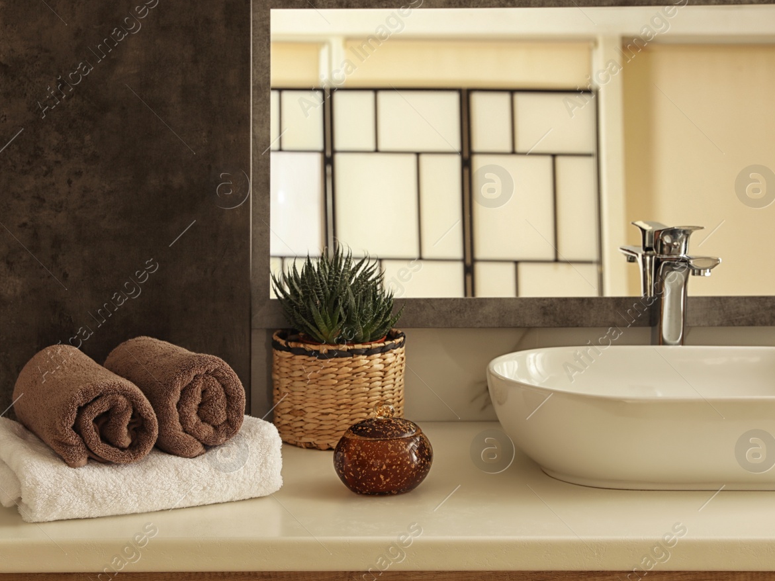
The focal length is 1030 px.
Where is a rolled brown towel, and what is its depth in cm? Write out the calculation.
Location: (84, 409)
Edge pixels: (19, 372), (153, 446)
Size in the image = √((153 − 19)² + (446 − 372)²) = 153 px
Actual size ≈ 16.0 cm
Distance = focal length × actual size ÷ size in the image = 1030 × 16.0 ÷ 153 = 107.7 cm
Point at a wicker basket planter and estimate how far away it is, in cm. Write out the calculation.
Location: (333, 385)
Edge pixels: (275, 405), (404, 363)
Size in the image = √((404 − 275)² + (405 − 363)²) = 136 px
Actual size ≈ 17.2 cm
Distance = focal length × actual size ÷ size in the image = 1030 × 17.2 ÷ 136 = 130.3 cm
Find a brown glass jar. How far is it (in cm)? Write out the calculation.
Location: (384, 455)
Edge pixels: (335, 462), (432, 448)
Size in the image = √((432 − 335)² + (462 − 448)²) = 98 px
Actual size ≈ 10.8 cm
Distance = focal length × actual size ÷ size in the image = 1030 × 10.8 ÷ 98 = 113.5 cm
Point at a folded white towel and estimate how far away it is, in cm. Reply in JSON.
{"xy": [125, 480], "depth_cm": 106.0}
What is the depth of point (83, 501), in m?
1.04
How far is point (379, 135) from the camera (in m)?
1.44
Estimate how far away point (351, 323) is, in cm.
129.5
